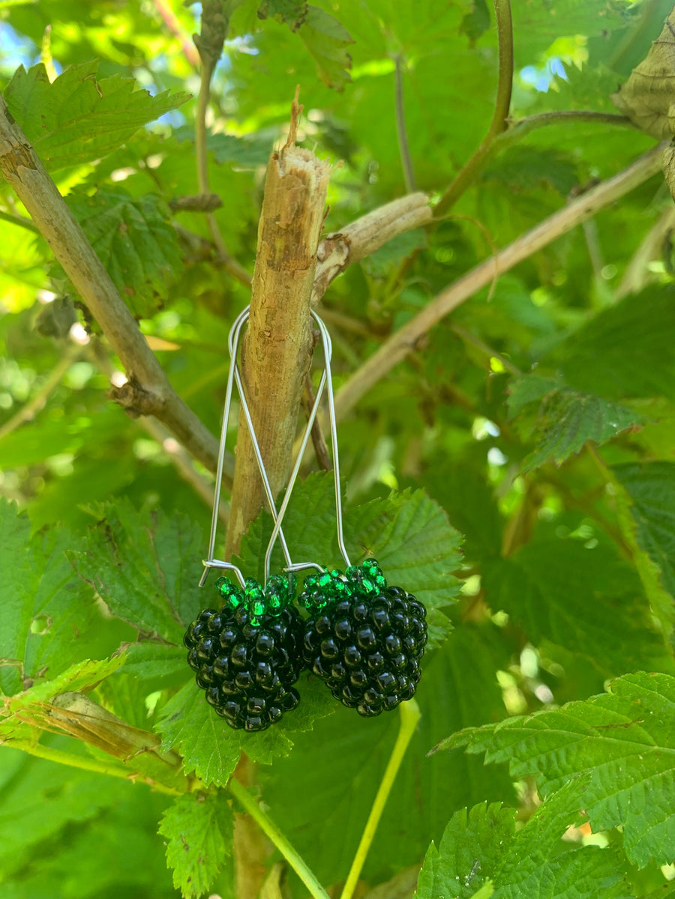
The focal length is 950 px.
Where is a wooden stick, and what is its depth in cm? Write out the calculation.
Location: (279, 323)
Edges: (229, 557), (301, 107)
Size in pixels = sqrt((301 - 229)^2 + (557 - 107)^2) = 456 px
Physical size: about 6.5 cm
Depth = focal length * physical size / size in pixels = 950 * 6.5 / 456 = 13.5 cm
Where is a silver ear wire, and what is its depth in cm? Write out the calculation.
Location: (258, 458)
Edges: (266, 581), (312, 312)
Size in pixels = sqrt((312 - 266)^2 + (581 - 312)^2) = 273 px
Physical size: about 4.3 cm
Depth = focal length * physical size / size in pixels = 950 * 4.3 / 273 = 15.0 cm
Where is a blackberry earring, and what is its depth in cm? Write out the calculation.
Location: (248, 610)
Edges: (244, 312), (248, 729)
Size in pixels = sqrt((248 - 244)^2 + (729 - 312)^2) = 417 px
Physical size: about 6.0 cm
Depth = focal length * physical size / size in pixels = 950 * 6.0 / 417 = 13.7 cm
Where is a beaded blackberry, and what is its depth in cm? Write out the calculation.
Location: (364, 637)
Edges: (337, 571), (391, 709)
Size in pixels = sqrt((391 - 337)^2 + (709 - 571)^2) = 148 px
Physical size: about 2.1 cm
Depth = focal length * physical size / size in pixels = 950 * 2.1 / 148 = 13.5 cm
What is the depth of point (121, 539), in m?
0.166
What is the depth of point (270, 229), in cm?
13.0
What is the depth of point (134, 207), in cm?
18.4
